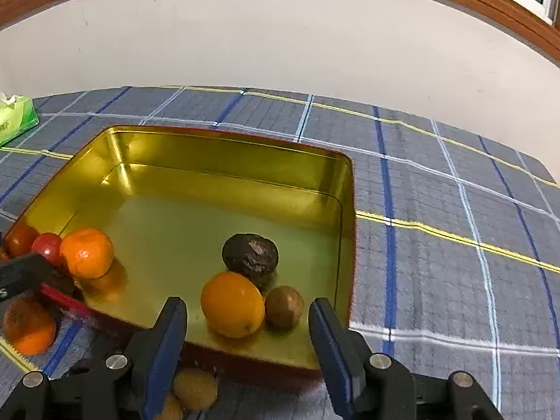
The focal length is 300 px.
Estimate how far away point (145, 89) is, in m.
0.456
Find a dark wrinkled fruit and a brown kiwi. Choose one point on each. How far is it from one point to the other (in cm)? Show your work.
Dark wrinkled fruit: at (250, 255), depth: about 18.6 cm
Brown kiwi: at (284, 308), depth: about 16.9 cm
Difference across the image: about 3.6 cm
Depth difference = 18.6 - 16.9 = 1.7 cm
Total distance = sqrt(difference across the image^2 + depth difference^2) = sqrt(3.6^2 + 1.7^2) = 4.0 cm
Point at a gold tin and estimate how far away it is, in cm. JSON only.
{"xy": [201, 210], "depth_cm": 25.0}
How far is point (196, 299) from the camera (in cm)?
19.5
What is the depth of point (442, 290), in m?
0.195
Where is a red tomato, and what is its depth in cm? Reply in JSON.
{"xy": [48, 247], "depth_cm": 19.0}
